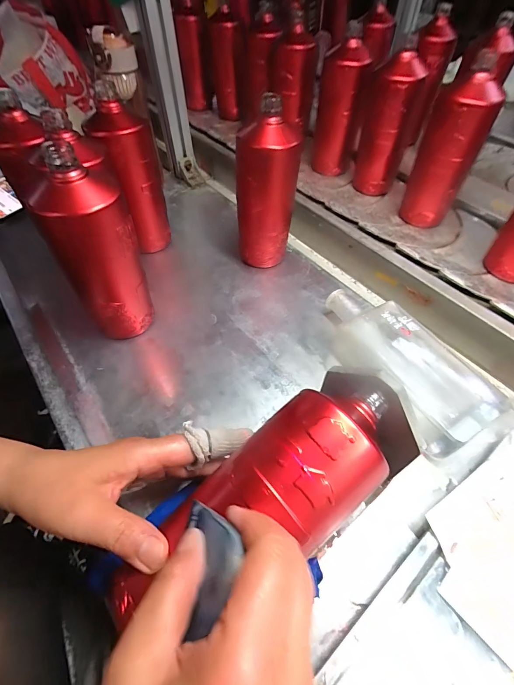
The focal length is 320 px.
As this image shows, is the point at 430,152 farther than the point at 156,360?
Yes

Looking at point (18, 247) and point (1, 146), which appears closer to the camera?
point (1, 146)

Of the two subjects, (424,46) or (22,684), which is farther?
(424,46)

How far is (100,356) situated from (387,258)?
1.447ft

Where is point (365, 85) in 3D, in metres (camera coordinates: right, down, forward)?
(0.195, -0.464, 0.584)

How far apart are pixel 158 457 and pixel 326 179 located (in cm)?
69.0

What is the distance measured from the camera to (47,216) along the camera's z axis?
0.30 m

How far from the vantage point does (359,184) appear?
66.1cm

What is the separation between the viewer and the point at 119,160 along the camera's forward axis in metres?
0.44

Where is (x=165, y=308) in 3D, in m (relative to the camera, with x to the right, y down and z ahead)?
(-0.137, -0.051, 0.489)

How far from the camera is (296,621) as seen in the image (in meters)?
0.13

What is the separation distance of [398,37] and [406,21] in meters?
0.04

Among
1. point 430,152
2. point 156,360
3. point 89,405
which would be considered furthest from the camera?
point 430,152

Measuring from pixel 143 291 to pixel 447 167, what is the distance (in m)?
0.50

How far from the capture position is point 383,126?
58.5cm

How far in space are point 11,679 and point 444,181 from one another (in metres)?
0.72

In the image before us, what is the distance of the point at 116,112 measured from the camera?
44.8 centimetres

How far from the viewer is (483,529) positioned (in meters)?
0.30

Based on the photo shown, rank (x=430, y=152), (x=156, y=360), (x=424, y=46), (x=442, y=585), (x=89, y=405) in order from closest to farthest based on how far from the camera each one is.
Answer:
(x=442, y=585)
(x=89, y=405)
(x=156, y=360)
(x=430, y=152)
(x=424, y=46)

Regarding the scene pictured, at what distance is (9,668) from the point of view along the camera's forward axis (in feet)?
0.64

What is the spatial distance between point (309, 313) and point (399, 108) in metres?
0.40

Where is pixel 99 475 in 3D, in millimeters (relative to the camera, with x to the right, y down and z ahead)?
(-105, 88, 216)

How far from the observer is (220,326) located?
45.3 centimetres
